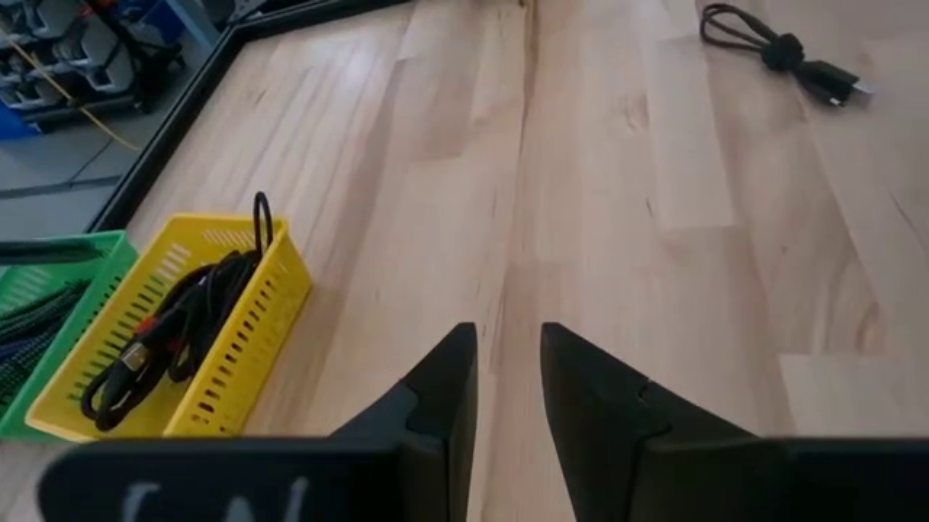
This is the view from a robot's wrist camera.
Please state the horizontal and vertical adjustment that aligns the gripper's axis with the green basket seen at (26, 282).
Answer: 36.0 centimeters left and 8.3 centimeters down
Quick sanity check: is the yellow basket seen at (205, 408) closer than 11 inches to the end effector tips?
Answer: Yes
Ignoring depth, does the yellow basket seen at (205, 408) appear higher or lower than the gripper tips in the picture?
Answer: Lower
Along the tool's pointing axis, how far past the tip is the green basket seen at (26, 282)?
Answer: 24.4 centimeters
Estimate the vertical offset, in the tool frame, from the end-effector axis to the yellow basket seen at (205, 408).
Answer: 10.5 centimeters down
